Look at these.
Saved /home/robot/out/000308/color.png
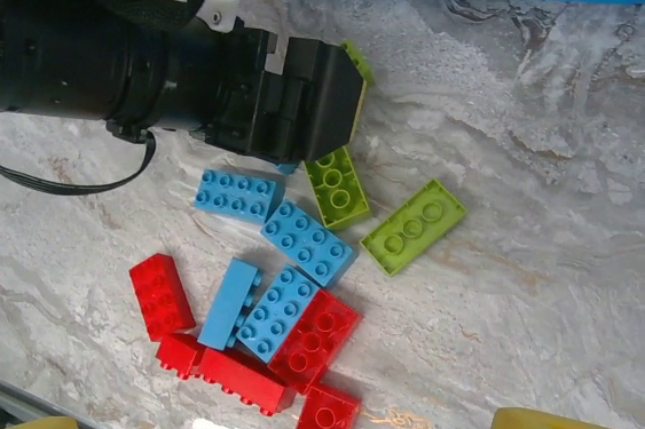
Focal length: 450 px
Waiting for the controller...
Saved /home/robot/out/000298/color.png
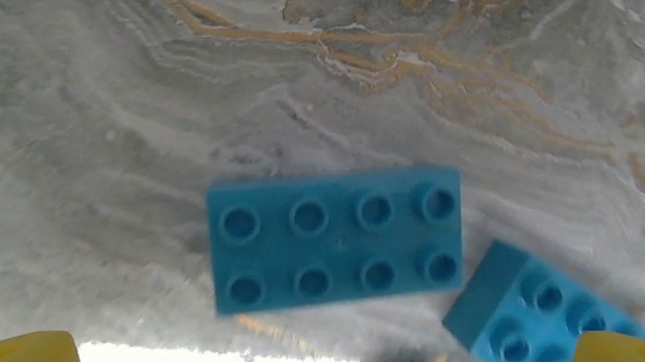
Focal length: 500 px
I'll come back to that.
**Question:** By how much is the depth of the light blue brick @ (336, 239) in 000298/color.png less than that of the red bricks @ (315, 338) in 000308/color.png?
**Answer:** 174 millimeters

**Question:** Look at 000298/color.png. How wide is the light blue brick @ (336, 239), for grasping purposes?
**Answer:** ~32 millimeters

